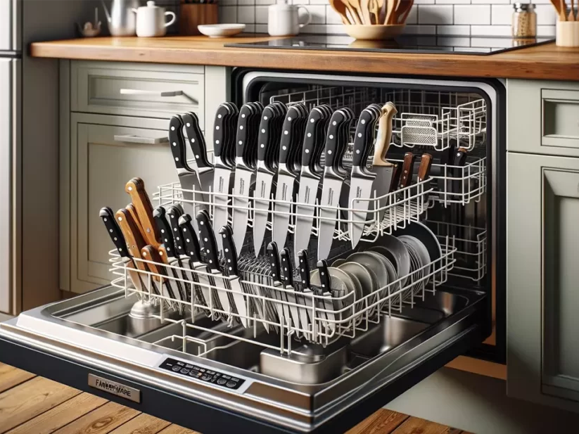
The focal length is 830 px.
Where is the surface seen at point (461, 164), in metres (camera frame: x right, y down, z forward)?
(0.39, -0.12, 1.86)

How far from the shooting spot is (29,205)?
8.34ft

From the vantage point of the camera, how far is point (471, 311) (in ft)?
5.69

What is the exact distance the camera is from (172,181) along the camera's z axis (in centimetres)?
233

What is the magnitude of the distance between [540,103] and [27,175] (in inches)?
61.3

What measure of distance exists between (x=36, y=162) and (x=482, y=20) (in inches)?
55.8

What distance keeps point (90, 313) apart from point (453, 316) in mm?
745

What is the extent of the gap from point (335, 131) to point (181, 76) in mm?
792

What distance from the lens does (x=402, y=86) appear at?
188 centimetres

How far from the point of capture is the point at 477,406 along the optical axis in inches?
80.7

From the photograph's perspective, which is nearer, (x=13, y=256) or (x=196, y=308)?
(x=196, y=308)

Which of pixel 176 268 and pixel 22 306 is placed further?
pixel 22 306

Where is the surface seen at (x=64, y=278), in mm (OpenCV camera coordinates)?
(-731, 201, 2670)

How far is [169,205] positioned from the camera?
2.07 metres

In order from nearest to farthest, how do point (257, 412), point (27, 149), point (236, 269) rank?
point (257, 412)
point (236, 269)
point (27, 149)

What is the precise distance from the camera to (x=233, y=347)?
5.57 ft

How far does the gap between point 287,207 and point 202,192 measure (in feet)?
0.56

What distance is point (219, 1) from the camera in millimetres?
2980

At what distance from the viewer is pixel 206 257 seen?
1526mm

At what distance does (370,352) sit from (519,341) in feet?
1.07

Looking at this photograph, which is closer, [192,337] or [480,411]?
[192,337]

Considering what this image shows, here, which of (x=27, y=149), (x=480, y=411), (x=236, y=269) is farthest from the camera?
(x=27, y=149)

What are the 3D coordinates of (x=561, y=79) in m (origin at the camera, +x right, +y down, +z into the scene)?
(0.54, -0.27, 1.65)
